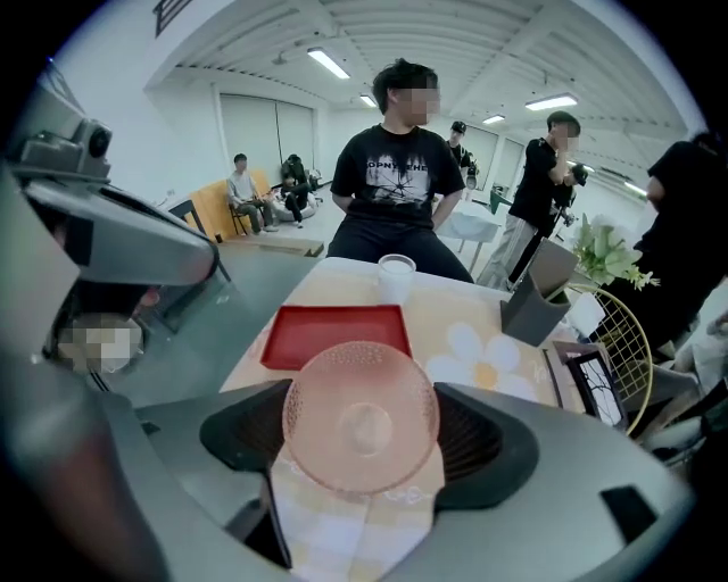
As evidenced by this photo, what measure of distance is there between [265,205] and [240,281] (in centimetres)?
159.1

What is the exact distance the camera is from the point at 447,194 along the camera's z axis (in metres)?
0.706

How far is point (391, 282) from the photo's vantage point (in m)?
0.245

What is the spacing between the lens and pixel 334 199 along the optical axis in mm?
767

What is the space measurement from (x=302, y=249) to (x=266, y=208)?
1221 millimetres

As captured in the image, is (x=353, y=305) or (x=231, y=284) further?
(x=231, y=284)

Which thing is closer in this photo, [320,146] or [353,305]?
[353,305]

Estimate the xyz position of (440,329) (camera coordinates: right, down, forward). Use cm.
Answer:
(12.2, 5.4, 25.9)

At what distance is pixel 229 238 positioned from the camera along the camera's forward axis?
217.2 cm

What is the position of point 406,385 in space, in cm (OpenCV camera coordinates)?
(2.3, 4.9, 8.5)

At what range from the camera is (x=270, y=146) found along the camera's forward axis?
2.587 metres

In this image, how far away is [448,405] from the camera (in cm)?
6.3

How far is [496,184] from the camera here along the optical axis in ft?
13.394

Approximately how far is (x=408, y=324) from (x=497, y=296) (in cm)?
23.0

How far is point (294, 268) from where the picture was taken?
149.5 centimetres

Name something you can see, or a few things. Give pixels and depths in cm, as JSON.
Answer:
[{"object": "person", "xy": [397, 182], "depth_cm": 59.3}, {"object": "red tray", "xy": [337, 337], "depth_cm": 24.3}]

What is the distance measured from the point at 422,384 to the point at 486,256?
8.946ft

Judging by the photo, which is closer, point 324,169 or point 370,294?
point 370,294
